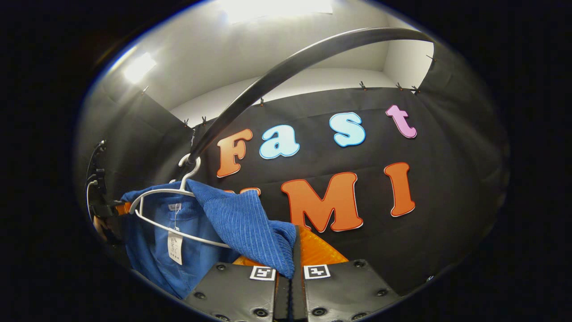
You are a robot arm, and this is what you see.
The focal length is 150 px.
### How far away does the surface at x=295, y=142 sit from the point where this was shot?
79.3 cm.

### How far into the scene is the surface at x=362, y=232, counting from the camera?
51.5 cm.

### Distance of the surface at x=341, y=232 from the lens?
54.2 cm.

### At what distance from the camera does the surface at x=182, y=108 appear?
226.8 cm.

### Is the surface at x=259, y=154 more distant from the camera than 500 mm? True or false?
True.

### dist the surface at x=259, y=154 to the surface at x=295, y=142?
21.9 cm.

